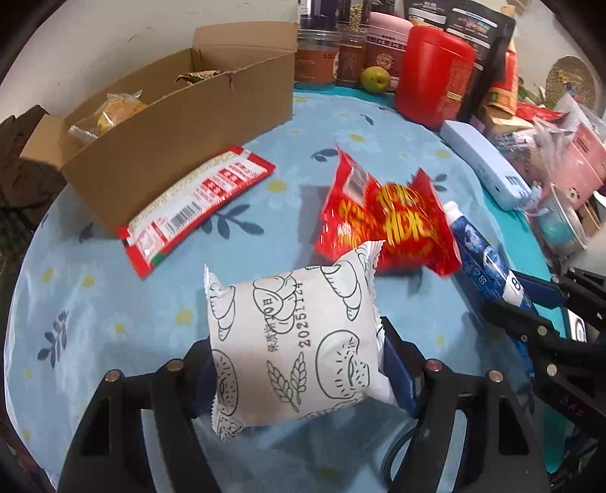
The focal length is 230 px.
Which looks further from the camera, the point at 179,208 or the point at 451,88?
the point at 451,88

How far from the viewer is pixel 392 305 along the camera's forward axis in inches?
5.21

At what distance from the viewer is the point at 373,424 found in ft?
0.32

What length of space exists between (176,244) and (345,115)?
0.24 m

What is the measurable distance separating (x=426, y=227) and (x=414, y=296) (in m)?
0.04

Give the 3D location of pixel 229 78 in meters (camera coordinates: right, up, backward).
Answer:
(-0.057, 0.140, -0.137)

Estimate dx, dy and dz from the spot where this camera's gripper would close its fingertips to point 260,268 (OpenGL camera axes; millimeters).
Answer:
(-25, 28, -13)

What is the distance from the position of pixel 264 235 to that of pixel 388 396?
4.78 inches

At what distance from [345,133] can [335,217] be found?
5.93 inches

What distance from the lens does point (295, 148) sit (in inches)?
8.15

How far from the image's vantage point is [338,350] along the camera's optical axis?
2.85 inches

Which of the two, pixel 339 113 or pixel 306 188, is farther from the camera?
pixel 339 113

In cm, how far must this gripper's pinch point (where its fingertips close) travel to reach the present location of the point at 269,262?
4.0

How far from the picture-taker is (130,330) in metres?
0.12

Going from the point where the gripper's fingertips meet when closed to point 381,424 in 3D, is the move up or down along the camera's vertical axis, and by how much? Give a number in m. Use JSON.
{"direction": "down", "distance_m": 0.057}

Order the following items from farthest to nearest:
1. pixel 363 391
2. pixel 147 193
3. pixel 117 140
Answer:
pixel 147 193
pixel 117 140
pixel 363 391

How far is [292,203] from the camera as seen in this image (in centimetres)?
17.1

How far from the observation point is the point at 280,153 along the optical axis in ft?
0.66

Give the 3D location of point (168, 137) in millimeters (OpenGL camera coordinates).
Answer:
(-100, 89, -137)

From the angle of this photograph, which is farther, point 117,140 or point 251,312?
point 117,140

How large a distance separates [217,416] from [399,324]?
0.358 feet

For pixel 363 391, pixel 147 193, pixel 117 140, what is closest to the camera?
pixel 363 391

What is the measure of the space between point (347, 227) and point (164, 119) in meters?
0.15

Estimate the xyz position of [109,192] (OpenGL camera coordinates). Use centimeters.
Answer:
(-14.2, 4.7, -12.2)

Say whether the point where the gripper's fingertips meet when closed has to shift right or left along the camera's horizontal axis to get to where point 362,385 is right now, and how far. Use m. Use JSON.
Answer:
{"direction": "right", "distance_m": 0.021}

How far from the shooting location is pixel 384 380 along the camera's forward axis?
0.245 feet

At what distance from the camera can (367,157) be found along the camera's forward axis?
0.669 feet
